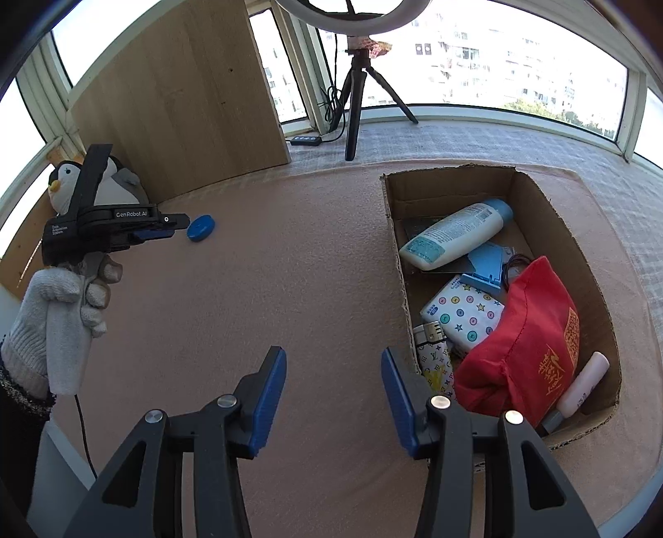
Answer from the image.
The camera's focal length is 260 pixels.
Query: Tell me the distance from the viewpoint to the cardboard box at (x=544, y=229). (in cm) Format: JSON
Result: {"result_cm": 18.8}
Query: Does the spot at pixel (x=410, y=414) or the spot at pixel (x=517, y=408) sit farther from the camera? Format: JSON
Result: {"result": "spot at pixel (x=517, y=408)"}
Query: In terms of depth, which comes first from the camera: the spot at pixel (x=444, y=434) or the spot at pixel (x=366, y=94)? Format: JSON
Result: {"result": "spot at pixel (x=444, y=434)"}
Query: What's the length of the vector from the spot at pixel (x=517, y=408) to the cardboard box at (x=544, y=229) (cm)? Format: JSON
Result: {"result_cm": 19.2}
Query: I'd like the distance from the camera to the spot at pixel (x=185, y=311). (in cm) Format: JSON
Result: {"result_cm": 28.8}
